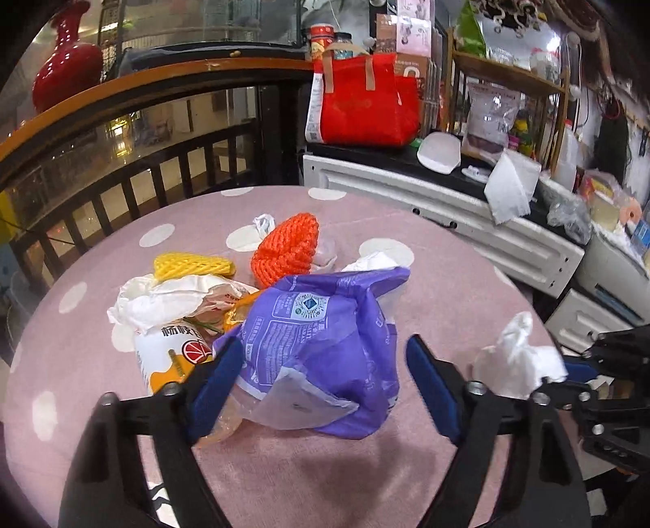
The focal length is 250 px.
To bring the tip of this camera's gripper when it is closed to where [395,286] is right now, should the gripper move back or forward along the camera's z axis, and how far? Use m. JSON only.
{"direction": "forward", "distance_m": 0.028}

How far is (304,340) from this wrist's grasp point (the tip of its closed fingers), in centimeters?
1.7

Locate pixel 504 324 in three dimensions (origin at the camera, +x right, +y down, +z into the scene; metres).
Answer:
(0.196, 0.057, 0.219)

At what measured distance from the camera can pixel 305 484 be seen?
121mm

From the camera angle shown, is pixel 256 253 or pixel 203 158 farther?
pixel 203 158

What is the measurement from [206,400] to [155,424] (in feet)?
0.073

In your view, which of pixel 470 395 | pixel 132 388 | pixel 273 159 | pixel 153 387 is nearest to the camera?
pixel 470 395

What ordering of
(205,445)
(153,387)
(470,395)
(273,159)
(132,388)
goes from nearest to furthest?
(470,395)
(153,387)
(205,445)
(132,388)
(273,159)

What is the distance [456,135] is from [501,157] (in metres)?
0.308

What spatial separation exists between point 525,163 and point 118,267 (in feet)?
2.551

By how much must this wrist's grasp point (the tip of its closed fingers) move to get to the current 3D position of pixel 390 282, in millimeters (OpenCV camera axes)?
(41, -29, 22)

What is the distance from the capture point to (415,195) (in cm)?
53.8

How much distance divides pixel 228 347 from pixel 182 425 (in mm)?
43

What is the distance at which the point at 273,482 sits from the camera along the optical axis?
0.120 metres

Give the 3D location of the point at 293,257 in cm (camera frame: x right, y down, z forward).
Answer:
(-2.7, -1.3, 20.7)

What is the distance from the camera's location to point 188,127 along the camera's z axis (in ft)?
2.823

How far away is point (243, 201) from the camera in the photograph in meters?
0.431

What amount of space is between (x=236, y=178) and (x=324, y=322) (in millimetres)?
1262

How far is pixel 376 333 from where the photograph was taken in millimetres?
126

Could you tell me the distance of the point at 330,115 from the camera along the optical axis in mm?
560

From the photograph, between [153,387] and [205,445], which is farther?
[205,445]

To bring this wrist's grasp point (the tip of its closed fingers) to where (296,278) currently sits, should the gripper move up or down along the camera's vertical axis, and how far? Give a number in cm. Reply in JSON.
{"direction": "up", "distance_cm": 3.2}

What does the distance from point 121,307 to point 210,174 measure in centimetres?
110.6

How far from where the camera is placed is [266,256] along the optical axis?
0.223 m

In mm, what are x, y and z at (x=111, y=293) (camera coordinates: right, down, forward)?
(-292, 28, 246)

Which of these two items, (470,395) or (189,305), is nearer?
(470,395)

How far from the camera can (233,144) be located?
1.071 meters
